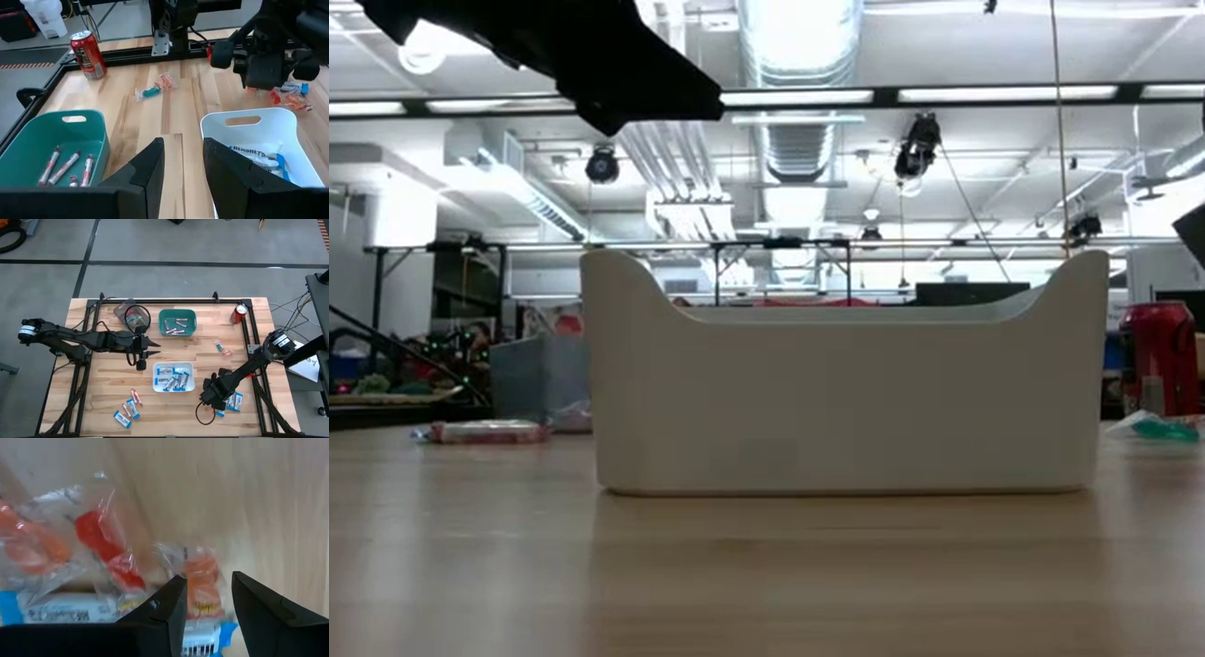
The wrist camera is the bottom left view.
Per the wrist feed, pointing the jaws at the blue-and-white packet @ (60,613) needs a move down.
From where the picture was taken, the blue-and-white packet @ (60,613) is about 0.110 m away.
